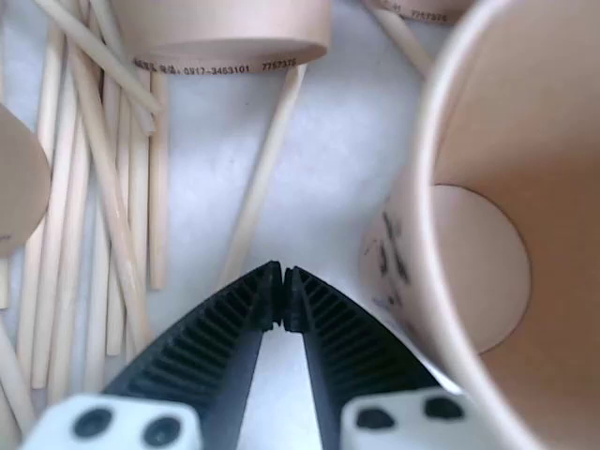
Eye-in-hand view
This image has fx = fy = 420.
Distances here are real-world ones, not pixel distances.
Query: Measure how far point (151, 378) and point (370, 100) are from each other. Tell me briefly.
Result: Around 4.2 inches, point to point.
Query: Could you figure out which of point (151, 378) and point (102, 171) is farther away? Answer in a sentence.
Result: Point (102, 171) is the farther one.
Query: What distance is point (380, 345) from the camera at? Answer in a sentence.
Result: I'd say 3.8 inches.
